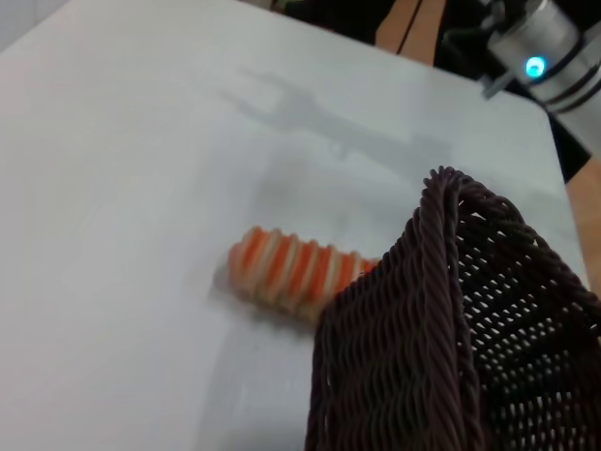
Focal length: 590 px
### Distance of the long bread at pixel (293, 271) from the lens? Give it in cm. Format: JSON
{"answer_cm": 43.4}

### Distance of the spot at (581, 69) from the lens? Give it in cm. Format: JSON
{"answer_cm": 44.9}

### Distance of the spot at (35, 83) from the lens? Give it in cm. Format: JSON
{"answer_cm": 55.8}

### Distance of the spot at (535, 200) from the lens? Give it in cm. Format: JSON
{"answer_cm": 65.0}

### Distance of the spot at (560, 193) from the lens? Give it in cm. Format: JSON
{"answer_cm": 67.1}

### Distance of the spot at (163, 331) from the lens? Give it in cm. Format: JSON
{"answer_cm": 41.4}

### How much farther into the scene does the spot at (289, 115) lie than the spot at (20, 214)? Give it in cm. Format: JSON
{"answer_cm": 18.5}

